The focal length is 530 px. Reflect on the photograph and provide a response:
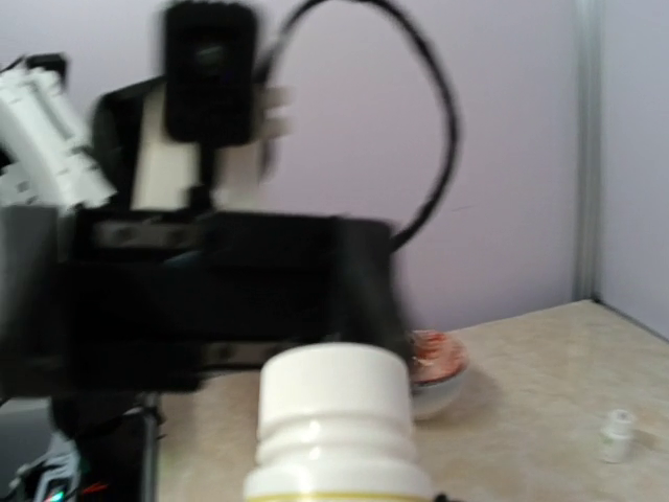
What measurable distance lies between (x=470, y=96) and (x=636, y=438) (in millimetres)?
515

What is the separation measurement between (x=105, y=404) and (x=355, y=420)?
1.493 feet

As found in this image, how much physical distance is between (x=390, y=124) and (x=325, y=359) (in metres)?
0.686

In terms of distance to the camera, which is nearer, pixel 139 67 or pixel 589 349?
pixel 139 67

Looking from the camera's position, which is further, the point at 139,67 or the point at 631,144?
the point at 631,144

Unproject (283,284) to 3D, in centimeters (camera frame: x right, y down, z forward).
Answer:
(-1.7, 1.2, 19.4)

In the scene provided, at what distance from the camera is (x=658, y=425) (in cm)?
52.7

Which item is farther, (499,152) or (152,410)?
(499,152)

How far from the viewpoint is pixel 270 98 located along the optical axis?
0.628ft

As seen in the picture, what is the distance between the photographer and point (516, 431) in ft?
1.827

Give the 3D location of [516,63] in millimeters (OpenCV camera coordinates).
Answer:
(288, -289, 769)

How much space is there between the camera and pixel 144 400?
639 millimetres

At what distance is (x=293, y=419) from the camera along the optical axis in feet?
0.280

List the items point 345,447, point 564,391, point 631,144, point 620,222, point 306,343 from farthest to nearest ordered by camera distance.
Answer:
point 620,222 → point 631,144 → point 564,391 → point 306,343 → point 345,447

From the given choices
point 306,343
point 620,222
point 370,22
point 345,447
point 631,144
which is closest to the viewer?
point 345,447

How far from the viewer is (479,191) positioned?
81.0 centimetres

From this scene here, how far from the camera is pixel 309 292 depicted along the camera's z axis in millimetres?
198

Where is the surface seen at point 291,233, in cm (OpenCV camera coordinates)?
(-1.4, -0.6, 18.9)

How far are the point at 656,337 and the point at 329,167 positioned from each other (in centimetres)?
54.6

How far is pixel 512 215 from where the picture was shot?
2.753 feet

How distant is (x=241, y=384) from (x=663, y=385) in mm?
550

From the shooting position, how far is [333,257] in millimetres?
193

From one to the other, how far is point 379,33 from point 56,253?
639mm
